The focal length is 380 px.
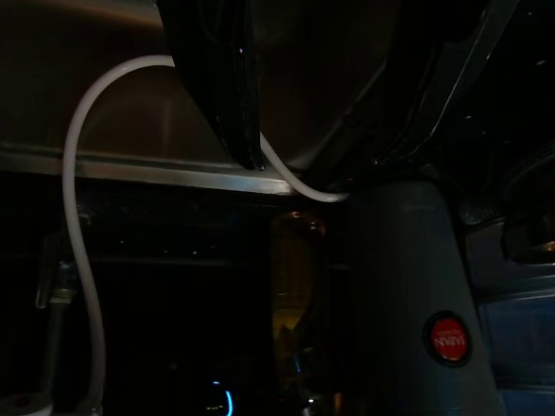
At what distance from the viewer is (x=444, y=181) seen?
1.243 ft

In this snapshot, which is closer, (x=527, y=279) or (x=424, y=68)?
(x=424, y=68)

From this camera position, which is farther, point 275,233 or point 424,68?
point 275,233

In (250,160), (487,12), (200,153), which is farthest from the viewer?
(200,153)

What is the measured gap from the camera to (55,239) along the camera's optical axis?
1.195 ft

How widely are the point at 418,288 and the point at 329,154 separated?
0.15m

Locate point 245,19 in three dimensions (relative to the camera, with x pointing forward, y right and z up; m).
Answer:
(0.067, -0.006, 0.034)

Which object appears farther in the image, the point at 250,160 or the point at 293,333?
the point at 293,333

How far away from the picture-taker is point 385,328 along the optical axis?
34.5 centimetres

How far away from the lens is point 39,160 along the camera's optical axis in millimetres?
374

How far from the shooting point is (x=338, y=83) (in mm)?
339

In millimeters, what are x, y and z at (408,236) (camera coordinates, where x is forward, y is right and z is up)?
(362, 128, -28)

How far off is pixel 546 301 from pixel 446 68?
0.50m

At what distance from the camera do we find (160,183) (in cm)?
41.9

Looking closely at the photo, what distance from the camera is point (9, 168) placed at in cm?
37.4

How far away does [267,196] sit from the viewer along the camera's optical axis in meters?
0.45

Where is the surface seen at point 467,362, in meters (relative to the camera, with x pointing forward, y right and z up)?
(0.329, 0.171, -0.139)

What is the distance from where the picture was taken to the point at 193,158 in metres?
0.41

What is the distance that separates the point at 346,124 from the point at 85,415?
0.982 feet

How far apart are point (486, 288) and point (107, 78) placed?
0.52 m

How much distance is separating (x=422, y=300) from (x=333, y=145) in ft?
0.55

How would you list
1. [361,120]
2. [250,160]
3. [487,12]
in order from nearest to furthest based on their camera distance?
1. [487,12]
2. [250,160]
3. [361,120]

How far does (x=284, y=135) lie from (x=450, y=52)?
1.133 ft
